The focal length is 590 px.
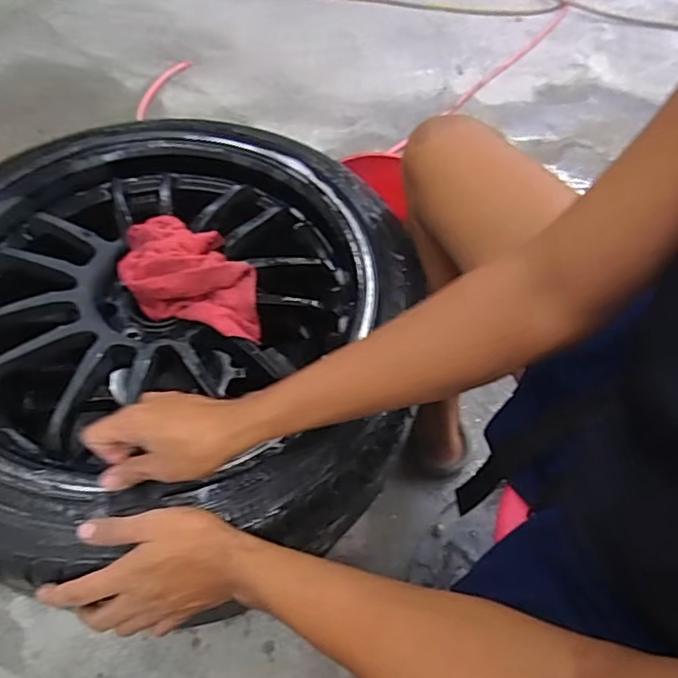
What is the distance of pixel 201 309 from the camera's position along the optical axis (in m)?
0.612

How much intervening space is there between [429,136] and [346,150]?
0.898 metres

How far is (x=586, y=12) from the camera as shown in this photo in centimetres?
195.0

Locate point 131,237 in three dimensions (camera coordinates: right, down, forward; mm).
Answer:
(-232, -113, 655)

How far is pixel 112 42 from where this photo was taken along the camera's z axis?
169.0 cm

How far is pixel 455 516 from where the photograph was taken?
2.819ft

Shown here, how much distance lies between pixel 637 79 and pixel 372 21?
0.818 metres

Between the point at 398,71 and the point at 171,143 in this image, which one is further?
the point at 398,71

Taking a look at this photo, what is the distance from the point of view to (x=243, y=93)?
5.120 feet

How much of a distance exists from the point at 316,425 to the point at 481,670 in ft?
0.676

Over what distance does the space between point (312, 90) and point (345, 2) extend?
1.715ft

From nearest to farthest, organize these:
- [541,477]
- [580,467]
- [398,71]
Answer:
[580,467], [541,477], [398,71]

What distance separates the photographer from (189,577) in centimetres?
44.5

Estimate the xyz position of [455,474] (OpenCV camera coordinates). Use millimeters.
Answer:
(192, 222, 964)

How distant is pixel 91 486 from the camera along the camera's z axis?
49.2 cm

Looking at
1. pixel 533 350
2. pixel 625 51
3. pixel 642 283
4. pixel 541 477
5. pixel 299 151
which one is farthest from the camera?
pixel 625 51

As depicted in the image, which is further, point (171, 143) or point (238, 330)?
point (171, 143)

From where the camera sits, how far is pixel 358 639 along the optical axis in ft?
1.160

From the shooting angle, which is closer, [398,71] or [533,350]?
[533,350]

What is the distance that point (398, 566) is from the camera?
89.7 cm

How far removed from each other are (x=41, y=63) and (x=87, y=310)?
1.333 meters

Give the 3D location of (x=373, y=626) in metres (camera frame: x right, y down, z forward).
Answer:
(0.020, 0.172, 0.350)

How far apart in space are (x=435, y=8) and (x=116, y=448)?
1959 mm
